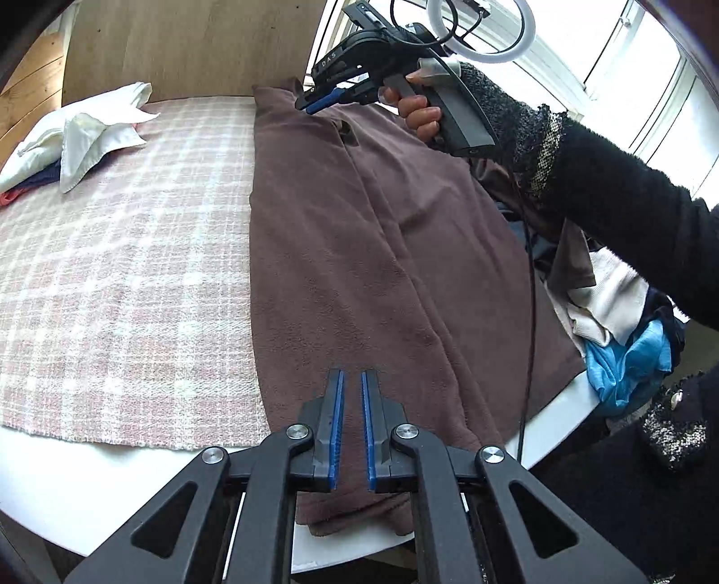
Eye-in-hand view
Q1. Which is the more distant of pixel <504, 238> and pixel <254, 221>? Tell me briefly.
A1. Looks like pixel <504, 238>.

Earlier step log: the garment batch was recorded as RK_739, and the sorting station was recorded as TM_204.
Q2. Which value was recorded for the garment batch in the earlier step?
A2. The garment batch was recorded as RK_739.

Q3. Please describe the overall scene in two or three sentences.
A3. A white table with a curved edge holds a checked cloth and a brown piece of fabric, with two dark gripper jaws in the foreground. A person wearing a dark, textured sleeve reaches in from the right, holding a handheld gripper device with a cable. Further fabrics lie in piles on either side, and bright windows are visible in the upper right.

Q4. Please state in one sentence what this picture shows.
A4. The picture shows a robotic gripper above a brown cloth laid on a white table, while a person in a dark sleeve holds another gripper device over the far end of the cloth.

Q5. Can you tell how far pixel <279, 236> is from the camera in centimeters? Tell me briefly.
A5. Somewhere near 18.3 centimeters.

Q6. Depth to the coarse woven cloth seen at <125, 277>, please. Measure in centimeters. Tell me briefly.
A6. Roughly 14.6 centimeters.

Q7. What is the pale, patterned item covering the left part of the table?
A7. A checked cloth

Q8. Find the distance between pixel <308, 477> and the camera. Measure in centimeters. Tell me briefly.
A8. 6.3 centimeters from the camera.

